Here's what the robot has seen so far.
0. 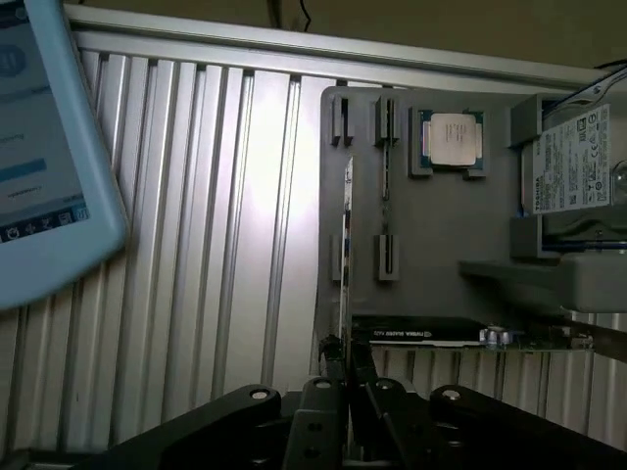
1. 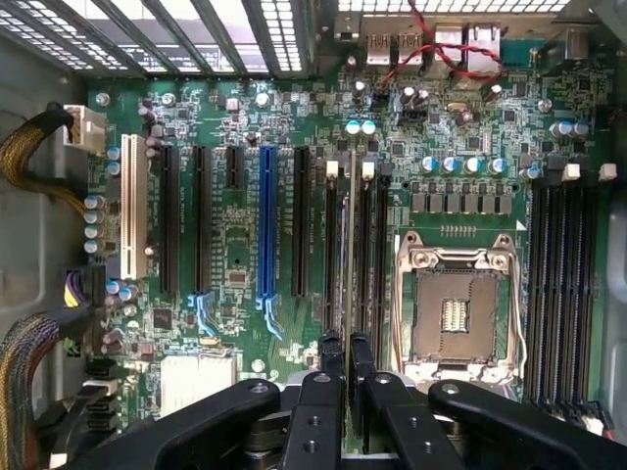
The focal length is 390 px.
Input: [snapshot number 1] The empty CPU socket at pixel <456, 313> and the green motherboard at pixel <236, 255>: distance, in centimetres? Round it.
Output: roughly 14 centimeters
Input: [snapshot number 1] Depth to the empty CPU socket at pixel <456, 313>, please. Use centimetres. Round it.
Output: roughly 24 centimeters
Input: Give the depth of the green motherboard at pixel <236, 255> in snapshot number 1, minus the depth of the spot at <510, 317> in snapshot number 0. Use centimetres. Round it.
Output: -8 centimeters
